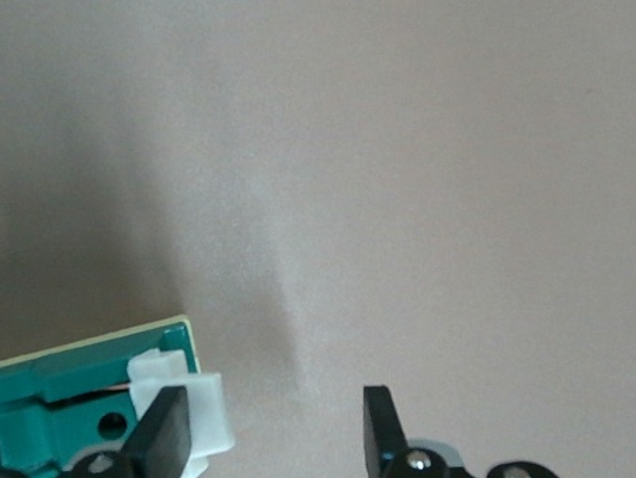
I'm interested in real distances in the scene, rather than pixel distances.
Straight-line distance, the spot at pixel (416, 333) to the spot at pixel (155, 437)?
142 millimeters
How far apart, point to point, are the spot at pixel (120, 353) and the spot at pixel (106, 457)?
59 millimeters
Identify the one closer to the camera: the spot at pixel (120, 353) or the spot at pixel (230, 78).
the spot at pixel (120, 353)
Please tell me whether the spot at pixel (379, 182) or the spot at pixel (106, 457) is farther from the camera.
the spot at pixel (379, 182)
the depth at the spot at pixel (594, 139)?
275 millimeters
